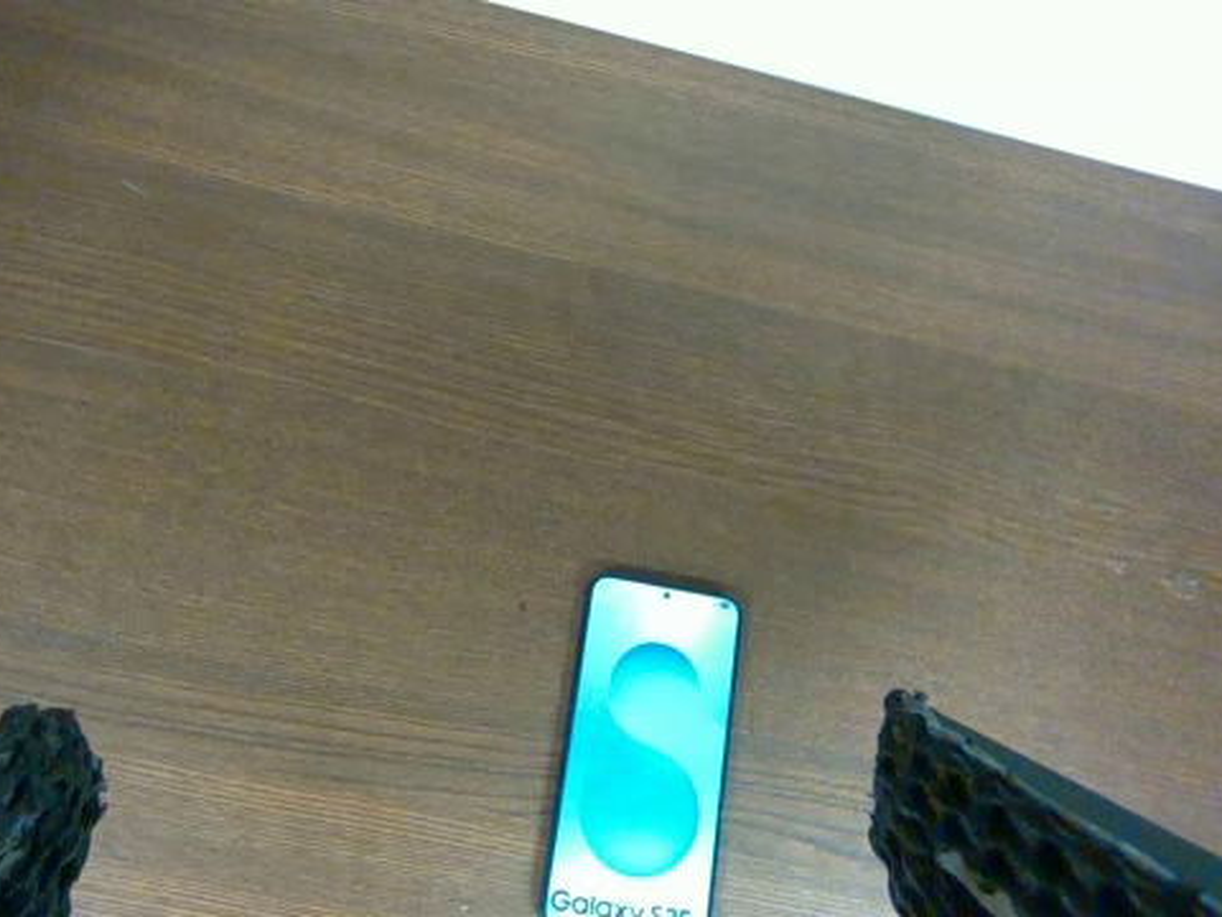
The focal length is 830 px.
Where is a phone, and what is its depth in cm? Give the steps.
Pixel: (655, 673)
Edges: (568, 742), (725, 760)
Size in pixels = √((725 − 568)² + (760 − 742)²) = 158 px
Physical size ≈ 7.4 cm
Depth = focal length × physical size ÷ size in pixels = 830 × 7.4 ÷ 158 = 38.9 cm
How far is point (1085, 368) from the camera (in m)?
0.463
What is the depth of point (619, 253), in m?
0.443
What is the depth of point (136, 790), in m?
0.356
